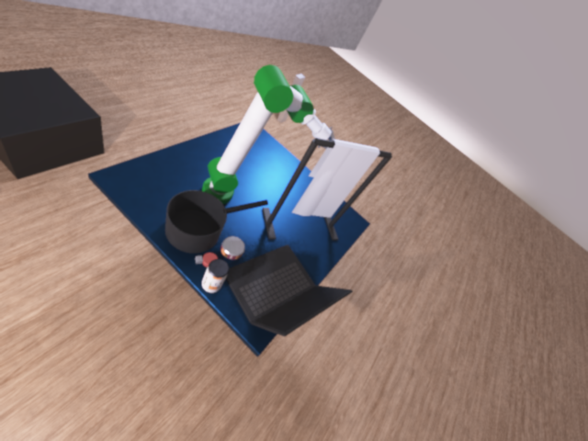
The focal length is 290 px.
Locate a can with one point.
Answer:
[232,247]

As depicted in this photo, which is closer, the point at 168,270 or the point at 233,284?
the point at 233,284

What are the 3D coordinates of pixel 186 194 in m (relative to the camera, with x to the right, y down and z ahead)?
(-0.390, -0.095, 1.060)

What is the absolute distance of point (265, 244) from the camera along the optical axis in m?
1.191

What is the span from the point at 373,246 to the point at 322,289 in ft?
4.992

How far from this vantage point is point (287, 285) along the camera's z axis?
1106 millimetres

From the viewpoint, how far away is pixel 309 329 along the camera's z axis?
1.819 meters

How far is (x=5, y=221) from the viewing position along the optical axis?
4.939 ft

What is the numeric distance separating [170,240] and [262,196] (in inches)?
18.37

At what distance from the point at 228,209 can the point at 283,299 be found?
0.385 m

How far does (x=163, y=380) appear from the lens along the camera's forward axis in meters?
1.377

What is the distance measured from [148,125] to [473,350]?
305.8 cm

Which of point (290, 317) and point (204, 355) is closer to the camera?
point (290, 317)

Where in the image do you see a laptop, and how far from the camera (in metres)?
(279,291), 1.079 metres

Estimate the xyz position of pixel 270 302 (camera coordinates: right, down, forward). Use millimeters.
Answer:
(-83, 291, 1038)

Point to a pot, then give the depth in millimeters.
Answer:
(198,220), 1132 millimeters

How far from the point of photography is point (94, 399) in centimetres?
124.4

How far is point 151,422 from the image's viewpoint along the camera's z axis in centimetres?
127.3

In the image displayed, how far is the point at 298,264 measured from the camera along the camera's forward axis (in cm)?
118.5

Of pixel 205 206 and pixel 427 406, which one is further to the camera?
pixel 427 406
